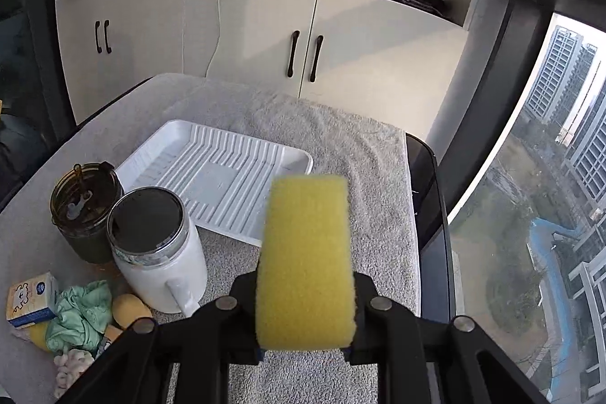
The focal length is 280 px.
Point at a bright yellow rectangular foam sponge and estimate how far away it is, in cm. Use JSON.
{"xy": [305, 261], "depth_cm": 7.2}
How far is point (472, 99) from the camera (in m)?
0.585
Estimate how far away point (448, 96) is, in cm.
63.7
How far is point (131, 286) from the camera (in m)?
0.213
